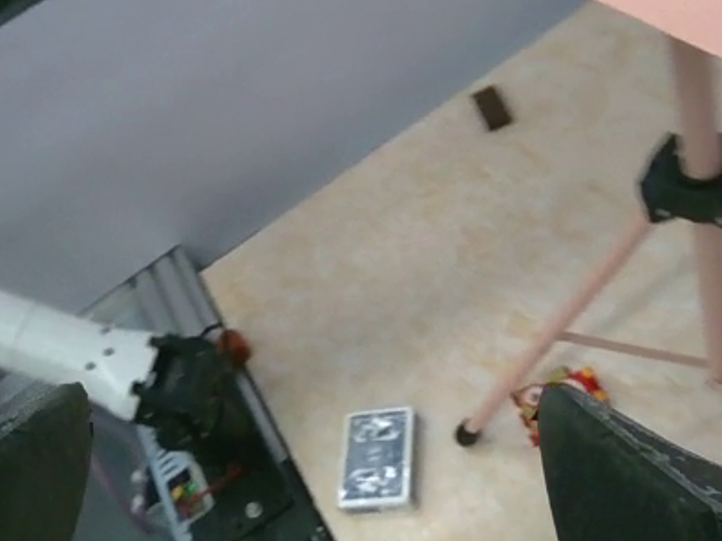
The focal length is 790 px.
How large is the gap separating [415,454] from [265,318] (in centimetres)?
25.1

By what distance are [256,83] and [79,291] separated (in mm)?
335

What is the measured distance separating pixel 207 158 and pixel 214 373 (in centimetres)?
33.6

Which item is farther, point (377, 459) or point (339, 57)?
point (339, 57)

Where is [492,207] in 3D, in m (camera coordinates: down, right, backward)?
(-0.065, 0.135, -0.830)

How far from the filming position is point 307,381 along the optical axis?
2.589ft

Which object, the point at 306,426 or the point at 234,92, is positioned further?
the point at 234,92

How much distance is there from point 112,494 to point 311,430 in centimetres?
22.2

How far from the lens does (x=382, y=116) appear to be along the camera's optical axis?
39.71 inches

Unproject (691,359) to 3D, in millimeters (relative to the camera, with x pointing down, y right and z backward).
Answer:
(73, 269, -651)

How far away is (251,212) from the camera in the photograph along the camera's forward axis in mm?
1009

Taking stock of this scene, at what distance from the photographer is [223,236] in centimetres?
101.0

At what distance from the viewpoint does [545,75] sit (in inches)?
36.25

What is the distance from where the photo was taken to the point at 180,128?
89.4cm

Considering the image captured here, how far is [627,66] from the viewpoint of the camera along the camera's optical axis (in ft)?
2.884

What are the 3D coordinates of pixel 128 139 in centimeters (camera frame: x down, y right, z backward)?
(-14.5, -25.9, -87.1)

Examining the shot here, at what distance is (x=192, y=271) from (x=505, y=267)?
1.263 feet

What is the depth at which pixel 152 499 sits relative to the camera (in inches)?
30.14

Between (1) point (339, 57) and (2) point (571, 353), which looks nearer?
(2) point (571, 353)

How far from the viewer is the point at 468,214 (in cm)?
83.9

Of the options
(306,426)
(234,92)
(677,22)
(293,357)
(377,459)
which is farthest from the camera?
(234,92)

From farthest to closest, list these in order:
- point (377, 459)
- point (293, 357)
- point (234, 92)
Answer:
point (234, 92), point (293, 357), point (377, 459)

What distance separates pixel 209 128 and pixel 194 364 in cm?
34.4
